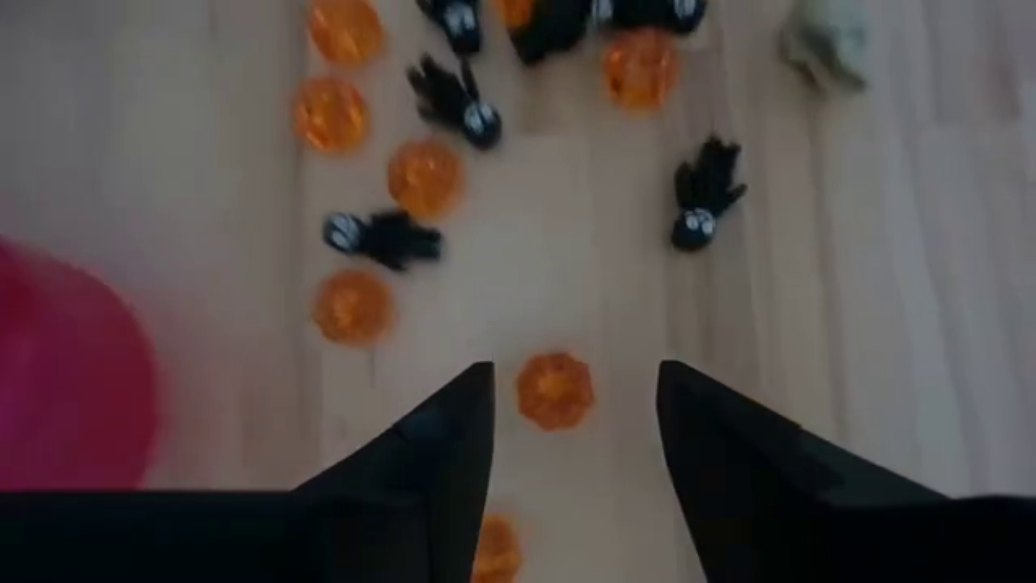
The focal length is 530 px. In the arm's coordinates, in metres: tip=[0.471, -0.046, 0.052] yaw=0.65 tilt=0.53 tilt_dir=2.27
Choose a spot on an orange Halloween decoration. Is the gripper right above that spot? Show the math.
Orange Halloween decoration: at (556, 389)
Spot straight below the gripper: (562, 384)
Offset right in the picture ≈ -0.001 m
Offset up in the picture ≈ -0.002 m
Picture right, in the arm's axes = (cos(yaw), sin(yaw)) = (cos(0.65), sin(0.65)) = (0.796, 0.605)
Picture up, in the arm's axes = (-sin(yaw), cos(yaw)) = (-0.605, 0.796)
Move = offset right · picture right + offset up · picture up = -0.001 · (0.796, 0.605) + (-0.002) · (-0.605, 0.796) = (0.000, -0.002) m
New position = tip + move = (0.471, -0.046) + (0.000, -0.002) = (0.471, -0.048) m
Length of the move = √(0.000² + (-0.002)²) = 0.002 m
Lined up (within 0.02 m)? 0.002 < 0.02, so yes
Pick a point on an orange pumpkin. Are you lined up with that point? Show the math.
Orange pumpkin: at (641, 65)
Spot straight below the gripper: (562, 384)
Offset right in the picture ≈ 0.026 m
Offset up in the picture ≈ 0.100 m
Picture right, in the arm's axes = (cos(yaw), sin(yaw)) = (cos(0.65), sin(0.65)) = (0.796, 0.605)
Picture up, in the arm's axes = (-sin(yaw), cos(yaw)) = (-0.605, 0.796)
Move = offset right · picture right + offset up · picture up = 0.026 · (0.796, 0.605) + 0.100 · (-0.605, 0.796) = (-0.040, 0.095) m
New position = tip + move = (0.471, -0.046) + (-0.040, 0.095) = (0.431, 0.049) m
Length of the move = √((-0.040)² + 0.095²) = 0.103 m
Lined up (within 0.02 m)? 0.103 ≥ 0.02, so no
